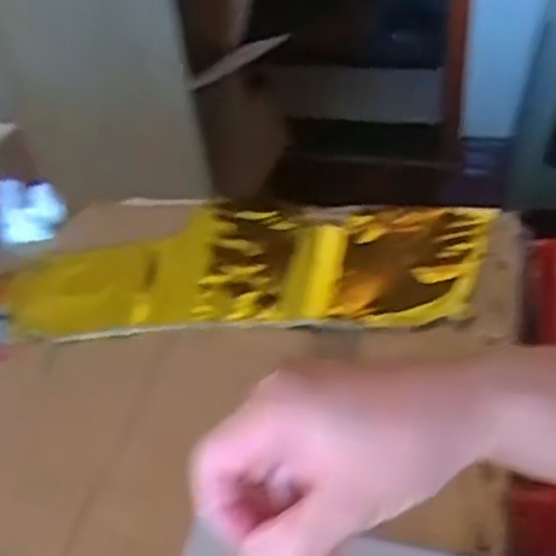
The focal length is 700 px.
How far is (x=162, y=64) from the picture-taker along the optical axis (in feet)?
4.837

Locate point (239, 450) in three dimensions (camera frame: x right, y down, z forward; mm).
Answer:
(-14, 65, 252)

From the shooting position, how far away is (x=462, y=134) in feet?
8.070

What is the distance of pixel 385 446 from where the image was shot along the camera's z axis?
0.247m

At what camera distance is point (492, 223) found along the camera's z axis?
0.603m

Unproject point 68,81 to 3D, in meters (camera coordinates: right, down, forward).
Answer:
(-0.397, -0.354, 1.458)

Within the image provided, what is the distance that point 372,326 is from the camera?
520mm

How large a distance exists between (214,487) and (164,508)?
0.571ft

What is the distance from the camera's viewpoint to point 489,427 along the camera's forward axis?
0.260m

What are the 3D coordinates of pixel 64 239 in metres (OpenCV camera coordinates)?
(-0.196, -0.028, 0.674)

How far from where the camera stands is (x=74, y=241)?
67.5cm

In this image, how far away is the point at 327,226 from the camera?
0.617 m

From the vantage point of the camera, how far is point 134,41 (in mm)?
1451
